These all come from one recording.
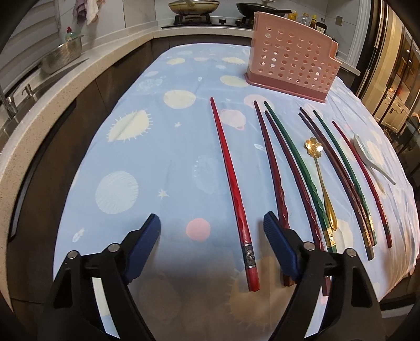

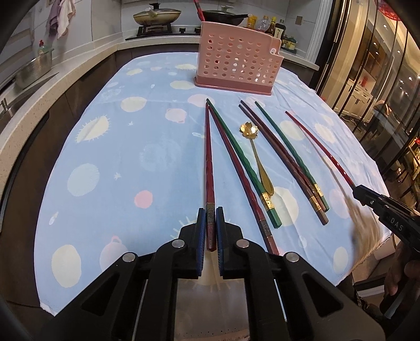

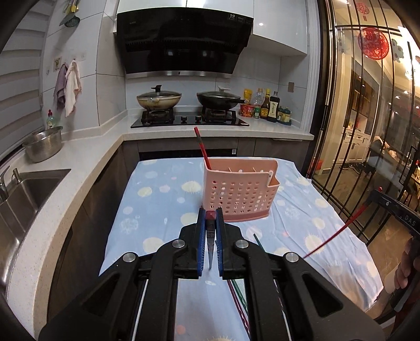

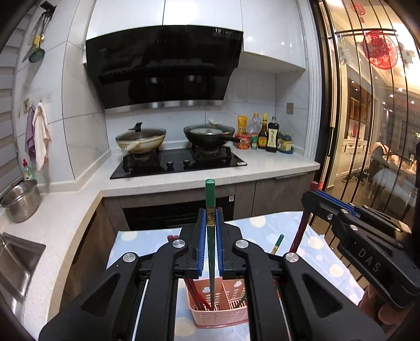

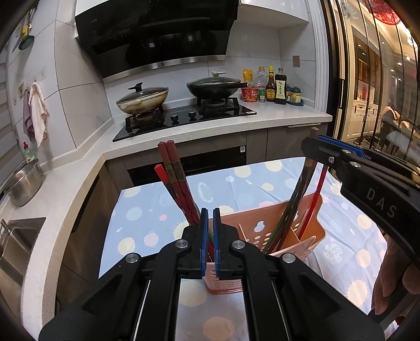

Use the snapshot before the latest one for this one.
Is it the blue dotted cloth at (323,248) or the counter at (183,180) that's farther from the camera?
The counter is more distant.
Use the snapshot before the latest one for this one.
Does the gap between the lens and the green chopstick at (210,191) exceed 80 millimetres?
yes
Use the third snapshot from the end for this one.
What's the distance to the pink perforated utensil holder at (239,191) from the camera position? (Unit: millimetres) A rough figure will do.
The camera is 348 millimetres from the pink perforated utensil holder at (239,191).
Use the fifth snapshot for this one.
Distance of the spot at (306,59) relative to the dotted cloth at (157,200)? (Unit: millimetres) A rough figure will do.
Best guess: 1262 millimetres.
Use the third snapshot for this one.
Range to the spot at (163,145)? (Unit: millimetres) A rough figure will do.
About 871 millimetres from the camera.
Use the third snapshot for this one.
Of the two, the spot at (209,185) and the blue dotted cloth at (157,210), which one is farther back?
The blue dotted cloth at (157,210).
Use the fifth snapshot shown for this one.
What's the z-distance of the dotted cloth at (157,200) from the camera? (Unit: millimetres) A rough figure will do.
The camera is 415 millimetres from the dotted cloth at (157,200).
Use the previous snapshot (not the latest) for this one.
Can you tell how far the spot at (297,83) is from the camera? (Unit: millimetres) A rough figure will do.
982 millimetres, roughly.
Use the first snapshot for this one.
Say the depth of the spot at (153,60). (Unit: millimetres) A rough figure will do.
Depth: 665 millimetres.
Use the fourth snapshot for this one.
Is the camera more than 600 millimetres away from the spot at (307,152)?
yes
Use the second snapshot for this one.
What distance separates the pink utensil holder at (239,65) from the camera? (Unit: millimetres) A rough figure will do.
277 millimetres or so.
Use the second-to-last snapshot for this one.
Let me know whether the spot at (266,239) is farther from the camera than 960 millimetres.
no
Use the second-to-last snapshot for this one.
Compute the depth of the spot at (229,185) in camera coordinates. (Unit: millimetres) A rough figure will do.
It's roughly 806 millimetres from the lens.
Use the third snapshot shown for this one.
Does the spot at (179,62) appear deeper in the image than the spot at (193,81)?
no
